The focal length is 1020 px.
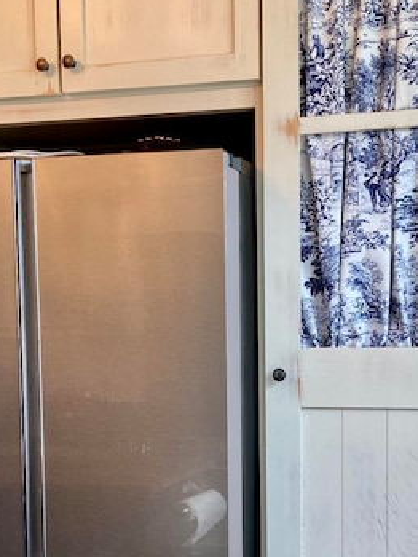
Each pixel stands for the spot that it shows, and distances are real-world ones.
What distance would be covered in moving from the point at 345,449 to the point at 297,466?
0.36 ft

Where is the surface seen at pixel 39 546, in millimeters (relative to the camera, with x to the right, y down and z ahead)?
(-365, 571, 2146)

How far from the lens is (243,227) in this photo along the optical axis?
218cm

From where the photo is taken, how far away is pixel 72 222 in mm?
2142

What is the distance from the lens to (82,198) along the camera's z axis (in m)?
2.14

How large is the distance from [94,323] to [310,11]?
77 centimetres

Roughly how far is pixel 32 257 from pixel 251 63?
1.98ft

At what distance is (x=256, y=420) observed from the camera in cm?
220

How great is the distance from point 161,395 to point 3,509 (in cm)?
44

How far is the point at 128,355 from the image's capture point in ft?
6.86

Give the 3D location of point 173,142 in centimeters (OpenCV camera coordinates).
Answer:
(-8, -31, 249)

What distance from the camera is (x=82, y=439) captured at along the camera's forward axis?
211cm

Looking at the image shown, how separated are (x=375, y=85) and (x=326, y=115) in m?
0.12

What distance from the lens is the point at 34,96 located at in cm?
234

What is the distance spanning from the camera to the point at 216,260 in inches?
80.7

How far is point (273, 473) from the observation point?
2128 mm

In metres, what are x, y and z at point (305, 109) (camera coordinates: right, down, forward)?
(0.20, -0.34, 2.17)

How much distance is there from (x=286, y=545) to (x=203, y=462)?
10.7 inches
